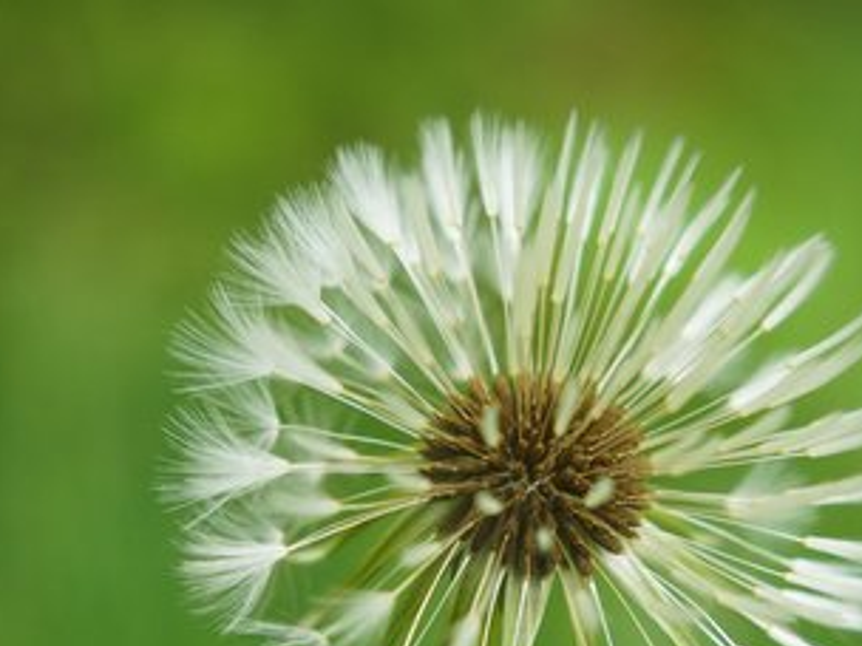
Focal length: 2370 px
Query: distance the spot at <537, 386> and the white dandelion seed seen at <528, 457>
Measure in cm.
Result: 0.5 centimeters.
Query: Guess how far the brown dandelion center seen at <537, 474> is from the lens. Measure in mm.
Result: 127 millimeters.
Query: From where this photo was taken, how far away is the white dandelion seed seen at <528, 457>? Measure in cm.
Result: 12.7 centimeters.
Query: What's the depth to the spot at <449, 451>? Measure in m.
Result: 0.127 meters.
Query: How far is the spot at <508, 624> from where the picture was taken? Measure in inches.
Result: 4.9 inches.
